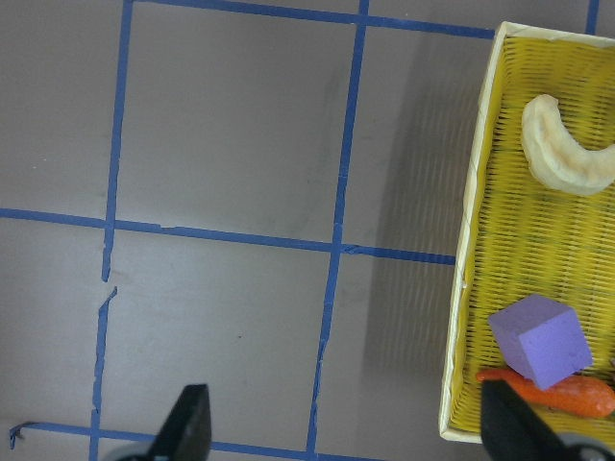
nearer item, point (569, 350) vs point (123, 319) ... point (569, 350)
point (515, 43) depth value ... 411mm
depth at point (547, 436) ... 111mm
